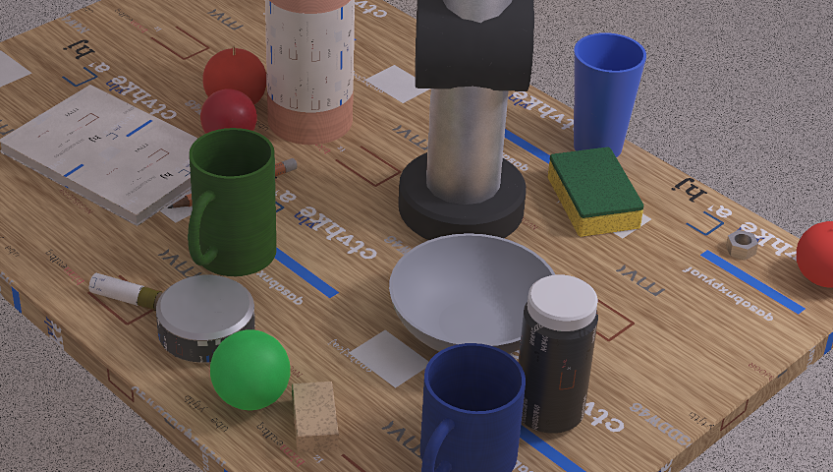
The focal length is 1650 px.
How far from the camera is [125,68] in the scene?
1777mm

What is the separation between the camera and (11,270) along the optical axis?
151.3cm

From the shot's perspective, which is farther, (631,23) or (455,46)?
(631,23)

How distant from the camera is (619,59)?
1.66 meters

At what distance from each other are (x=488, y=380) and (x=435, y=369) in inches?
2.04

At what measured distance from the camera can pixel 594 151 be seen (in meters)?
1.64

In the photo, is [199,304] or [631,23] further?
[631,23]

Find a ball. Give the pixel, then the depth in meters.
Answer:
[249, 370], 1.343 meters

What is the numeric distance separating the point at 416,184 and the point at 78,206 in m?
0.33

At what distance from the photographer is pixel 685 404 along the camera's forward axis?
1.41 meters

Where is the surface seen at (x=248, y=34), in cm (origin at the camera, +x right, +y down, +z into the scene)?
(-18.7, -22.3, 183.8)

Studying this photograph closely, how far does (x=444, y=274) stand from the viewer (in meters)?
1.51

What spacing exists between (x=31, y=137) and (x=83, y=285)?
22.3cm

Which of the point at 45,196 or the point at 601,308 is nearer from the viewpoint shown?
the point at 601,308

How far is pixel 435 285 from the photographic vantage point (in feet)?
4.92

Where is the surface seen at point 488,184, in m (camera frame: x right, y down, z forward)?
(0.068, -0.049, 1.554)

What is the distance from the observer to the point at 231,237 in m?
1.49

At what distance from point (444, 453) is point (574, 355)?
0.13 meters

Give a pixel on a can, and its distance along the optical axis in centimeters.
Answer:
[202,316], 142.3 centimeters
